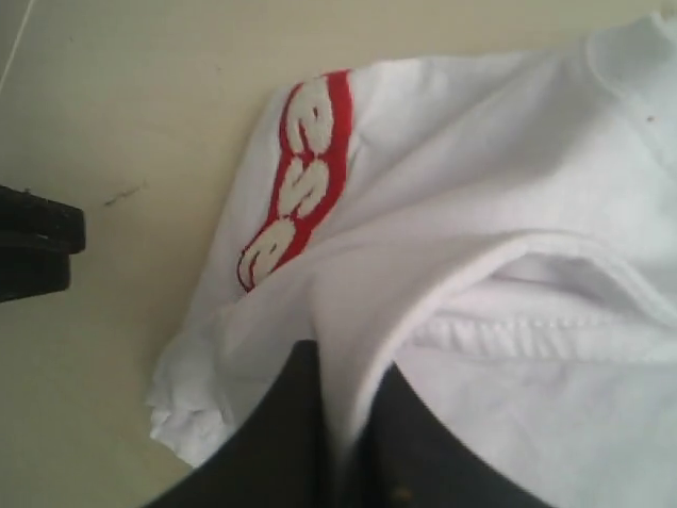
What's farther from the viewpoint: pixel (53, 89) or pixel (256, 55)?
A: pixel (256, 55)
B: pixel (53, 89)
=> B
I'd like the distance from the camera to pixel (55, 461).
A: 175 cm
B: 67 cm
C: 108 cm
D: 41 cm
=> D
What's the distance to pixel (105, 292) from the camera position?
A: 20 cm
B: 43 cm
=> B
So how much further back is pixel (501, 36) than pixel (378, 424), then?
A: 9 cm
B: 37 cm
C: 19 cm
D: 74 cm
=> C
Please tell me the depth of pixel (56, 183) as seen from the camera.
A: 28 cm
B: 51 cm
C: 170 cm
D: 93 cm
=> B
